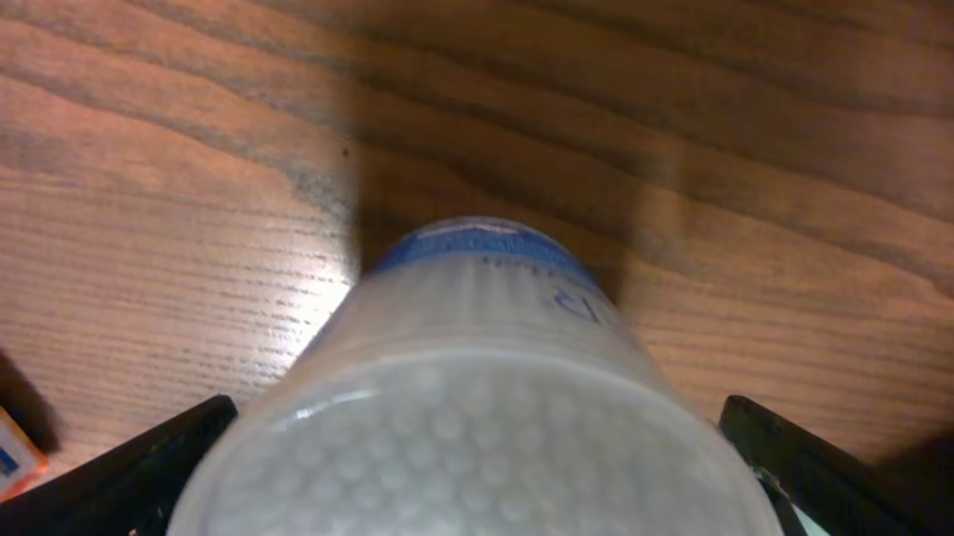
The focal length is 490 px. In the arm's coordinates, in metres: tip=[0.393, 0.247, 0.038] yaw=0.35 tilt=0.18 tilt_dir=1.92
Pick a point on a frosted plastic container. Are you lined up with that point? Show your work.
Frosted plastic container: at (474, 414)
Going straight down, the gripper lands at: (472, 345)
Offset right in the image ≈ 0.000 m
Offset up in the image ≈ 0.027 m, after correcting for the viewing angle (in raw pixels, the point is below the landing spot)
Image right, in the arm's axes = (cos(yaw), sin(yaw)) = (cos(0.35), sin(0.35)) = (0.939, 0.343)
Image up, in the arm's axes = (-sin(yaw), cos(yaw)) = (-0.343, 0.939)
Move = offset right × image right + offset up × image up = 0.000 × (0.939, 0.343) + 0.027 × (-0.343, 0.939) = (-0.009, 0.025) m
Goal = tip + move = (0.393, 0.247) + (-0.009, 0.025) = (0.384, 0.272) m
Distance to move = √((-0.009)² + 0.025²) = 0.027 m
Lined up (within 0.02 m)? 0.027 ≥ 0.02, so no
